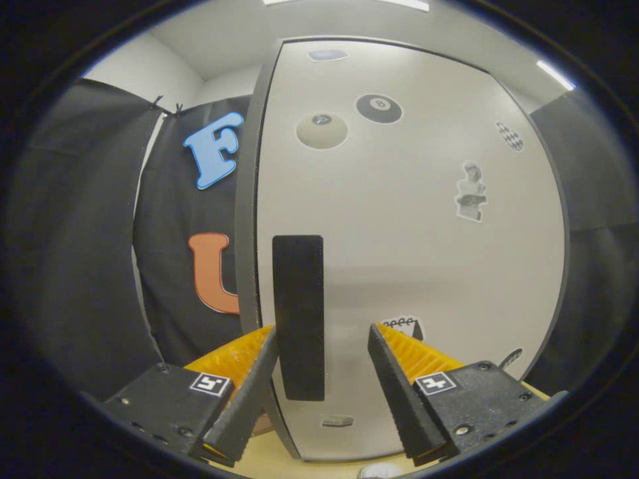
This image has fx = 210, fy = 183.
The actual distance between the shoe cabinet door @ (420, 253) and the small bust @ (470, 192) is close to four inches.
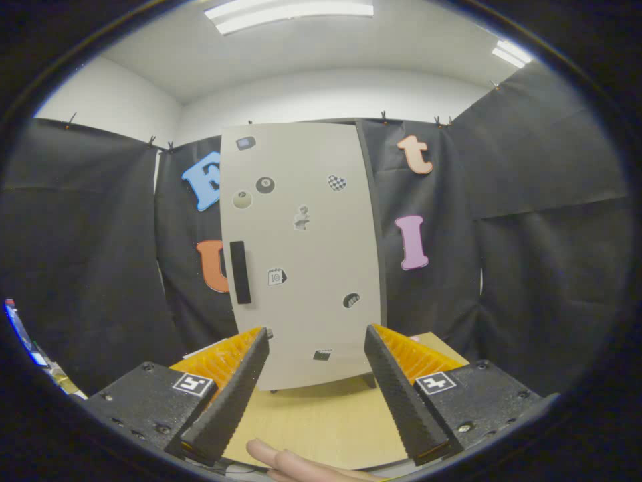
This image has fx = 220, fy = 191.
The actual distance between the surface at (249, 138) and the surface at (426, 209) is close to thirty-eight inches.
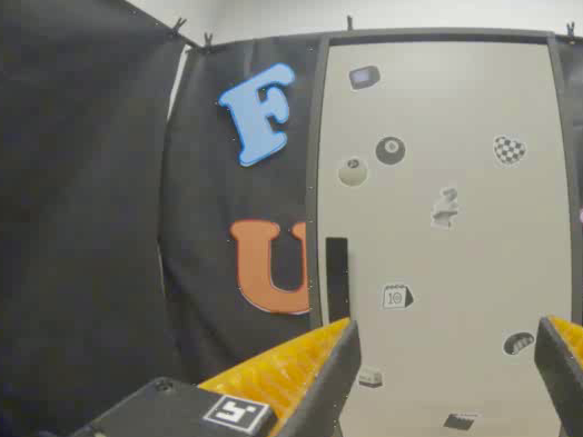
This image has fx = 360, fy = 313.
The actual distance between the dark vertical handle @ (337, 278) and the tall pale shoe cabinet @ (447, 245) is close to six inches.
